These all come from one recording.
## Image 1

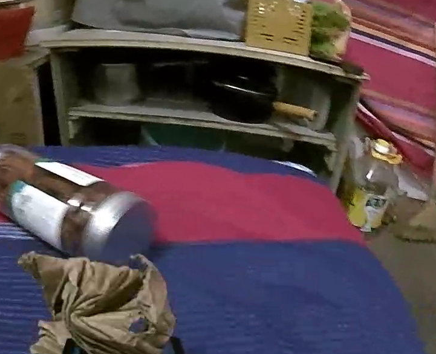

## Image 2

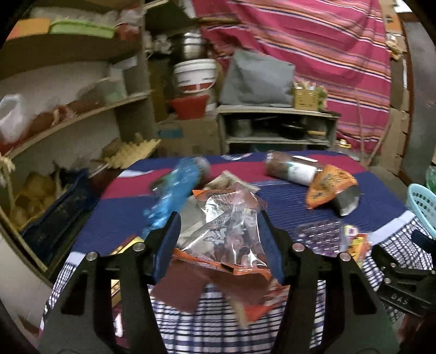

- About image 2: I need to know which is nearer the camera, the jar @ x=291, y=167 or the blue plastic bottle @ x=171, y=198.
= blue plastic bottle
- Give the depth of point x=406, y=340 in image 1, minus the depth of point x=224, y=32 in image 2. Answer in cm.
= -74.0
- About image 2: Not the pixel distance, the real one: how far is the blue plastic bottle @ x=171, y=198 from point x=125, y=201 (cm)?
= 18.7
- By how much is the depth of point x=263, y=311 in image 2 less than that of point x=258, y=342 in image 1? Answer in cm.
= 8.1
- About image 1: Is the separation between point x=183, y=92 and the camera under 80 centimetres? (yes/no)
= No
